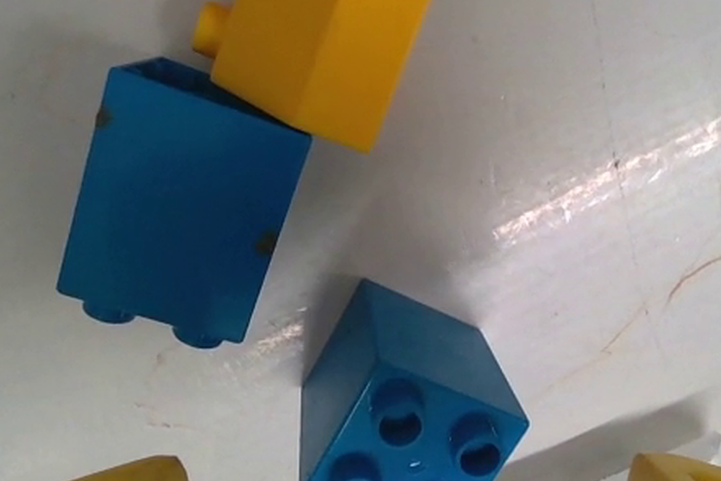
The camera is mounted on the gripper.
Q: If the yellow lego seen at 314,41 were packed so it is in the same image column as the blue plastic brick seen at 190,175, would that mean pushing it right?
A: no
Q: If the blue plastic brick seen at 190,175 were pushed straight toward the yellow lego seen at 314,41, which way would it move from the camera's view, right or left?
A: right
